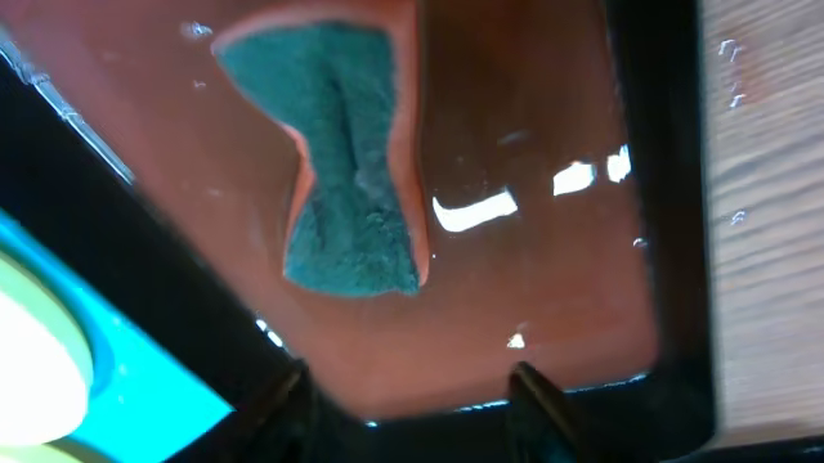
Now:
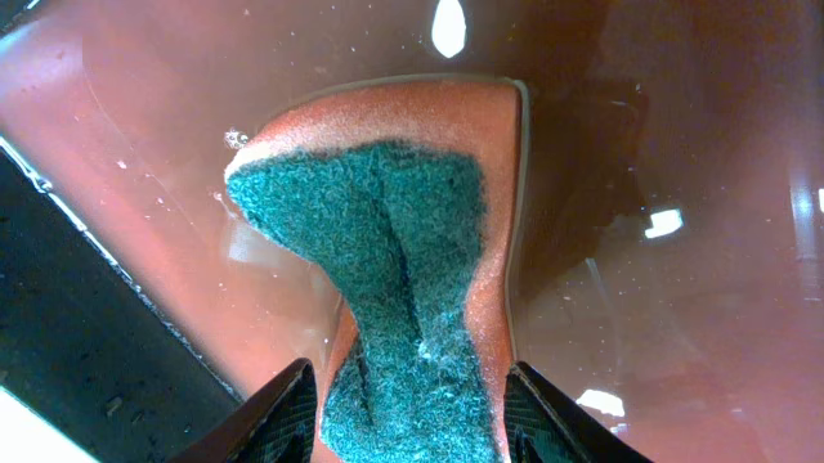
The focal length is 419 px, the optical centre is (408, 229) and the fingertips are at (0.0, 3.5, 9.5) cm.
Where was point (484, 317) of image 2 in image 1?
[401, 164]
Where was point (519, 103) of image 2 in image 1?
[416, 1]
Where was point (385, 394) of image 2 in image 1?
[335, 211]
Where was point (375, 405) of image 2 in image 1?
[327, 226]
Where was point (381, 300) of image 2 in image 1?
[329, 132]
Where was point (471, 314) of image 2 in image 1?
[392, 159]
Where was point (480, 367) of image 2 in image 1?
[400, 203]
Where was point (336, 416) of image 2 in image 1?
[297, 250]
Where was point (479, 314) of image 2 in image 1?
[397, 161]
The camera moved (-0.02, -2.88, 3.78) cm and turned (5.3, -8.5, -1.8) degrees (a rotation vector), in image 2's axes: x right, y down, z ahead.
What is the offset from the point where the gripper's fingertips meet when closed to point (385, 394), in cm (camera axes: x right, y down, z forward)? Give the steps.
Match in image 1: (335, 211)
Lens distortion: small
Without the rotation = (335, 211) rotated by (-5.3, 8.5, 1.8) degrees = (398, 249)
Parallax in y = 249 - 394 = -145 px
Pixels from centre = 249 - 229 = 20 px
Depth = (focal length * move down - pixels from centre * move ahead) / parallax = (419 * (-2.88) - 20 * 3.78) / (-145) = (-1206.72 - 75.6) / (-145) = -1282.32 / (-145) = 8.8 cm
Right of the camera = (x - centre x) * depth / focal length = (385 - 408) * 8.8 / 419 = -0.5 cm
Down from the camera = (y - centre y) * depth / focal length = (394 - 229) * 8.8 / 419 = 3.5 cm
Offset = (right, down, depth) - fingertips = (-0.5, 3.5, 8.8) - (0.0, 3.5, 9.5) = (-0.5, 0.0, -0.7) cm
Between the fingers? yes
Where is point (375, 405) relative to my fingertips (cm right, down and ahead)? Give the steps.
Match in image 1: (327, 226)
Lens distortion: small
Without the rotation = (327, 226) rotated by (-5.3, 8.5, 1.8) degrees = (390, 263)
Parallax in y = 263 - 405 = -142 px
Pixels from centre = 263 - 229 = 34 px
Depth = (focal length * move down - pixels from centre * move ahead) / parallax = (419 * (-2.88) - 34 * 3.78) / (-142) = (-1206.72 - 128.52) / (-142) = -1335.24 / (-142) = 9.4 cm
Right of the camera = (x - centre x) * depth / focal length = (375 - 408) * 9.4 / 419 = -0.7 cm
Down from the camera = (y - centre y) * depth / focal length = (405 - 229) * 9.4 / 419 = 3.9 cm
Offset = (right, down, depth) - fingertips = (-0.7, 3.9, 9.4) - (0.0, 3.5, 9.5) = (-0.7, 0.4, -0.1) cm
Between the fingers? yes
